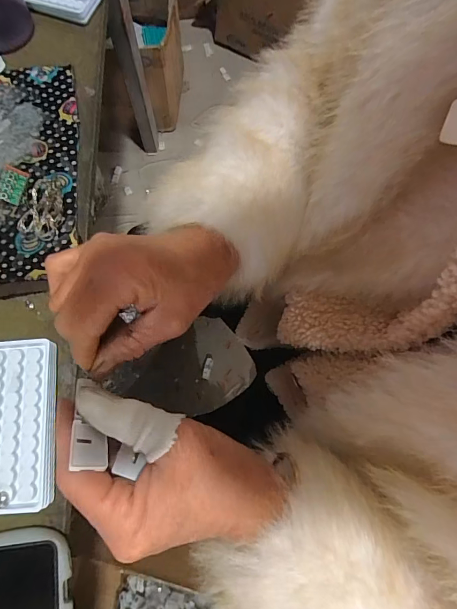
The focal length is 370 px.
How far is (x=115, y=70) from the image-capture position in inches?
37.56

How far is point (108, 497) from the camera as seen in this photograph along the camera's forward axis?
18.3 centimetres

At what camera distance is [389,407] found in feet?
0.672

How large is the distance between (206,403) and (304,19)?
0.875m

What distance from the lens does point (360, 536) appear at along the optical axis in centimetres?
20.0

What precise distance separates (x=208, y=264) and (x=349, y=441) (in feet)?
0.460

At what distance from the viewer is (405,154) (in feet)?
0.625

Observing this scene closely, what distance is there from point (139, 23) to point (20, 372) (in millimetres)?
1283

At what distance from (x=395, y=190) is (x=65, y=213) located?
0.979ft

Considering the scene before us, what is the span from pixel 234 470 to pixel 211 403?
827 mm

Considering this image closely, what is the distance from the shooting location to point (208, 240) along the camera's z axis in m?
0.230

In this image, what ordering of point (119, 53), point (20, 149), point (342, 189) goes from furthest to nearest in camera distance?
point (119, 53), point (20, 149), point (342, 189)

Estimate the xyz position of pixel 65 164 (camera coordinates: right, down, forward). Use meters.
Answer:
(-0.175, -0.151, 0.374)

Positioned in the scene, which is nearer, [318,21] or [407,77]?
[407,77]

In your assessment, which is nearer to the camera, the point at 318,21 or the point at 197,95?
the point at 318,21

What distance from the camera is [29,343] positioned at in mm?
308

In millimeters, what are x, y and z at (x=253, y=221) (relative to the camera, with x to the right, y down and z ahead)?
(15, -55, 243)

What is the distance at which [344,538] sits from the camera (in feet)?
0.645

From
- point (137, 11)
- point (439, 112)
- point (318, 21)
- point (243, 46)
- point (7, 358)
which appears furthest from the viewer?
point (243, 46)

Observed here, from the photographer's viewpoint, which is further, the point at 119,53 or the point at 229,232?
the point at 119,53

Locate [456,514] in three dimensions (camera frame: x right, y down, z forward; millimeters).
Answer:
(98, 91, 177)

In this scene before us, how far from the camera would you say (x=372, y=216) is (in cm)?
22.7

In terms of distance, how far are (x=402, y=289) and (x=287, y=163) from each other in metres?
0.116
